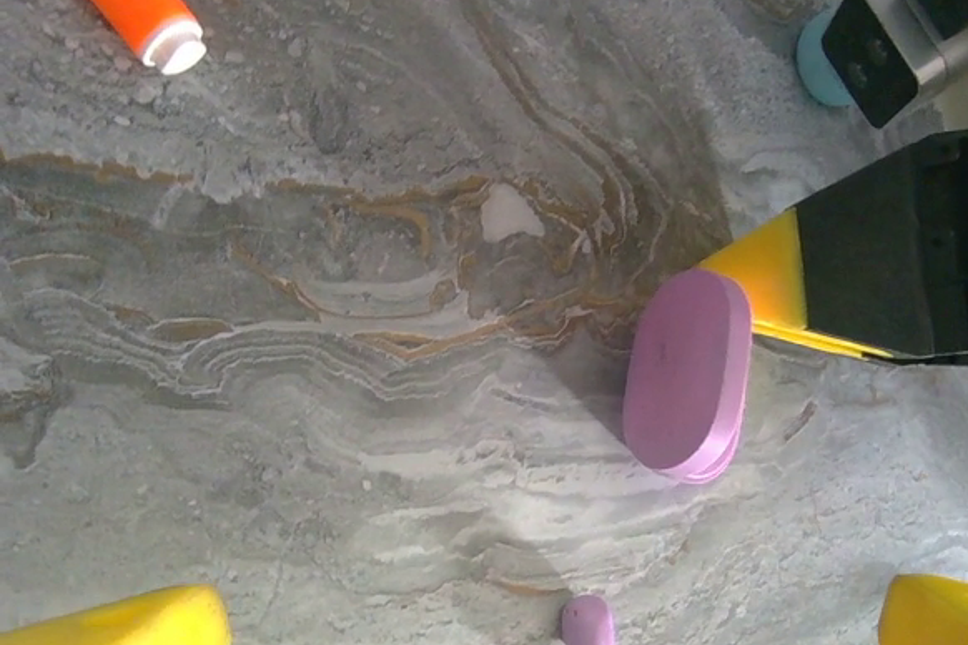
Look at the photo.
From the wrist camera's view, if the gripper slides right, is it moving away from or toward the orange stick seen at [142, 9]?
away from
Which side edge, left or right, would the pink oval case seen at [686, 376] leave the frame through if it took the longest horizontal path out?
left
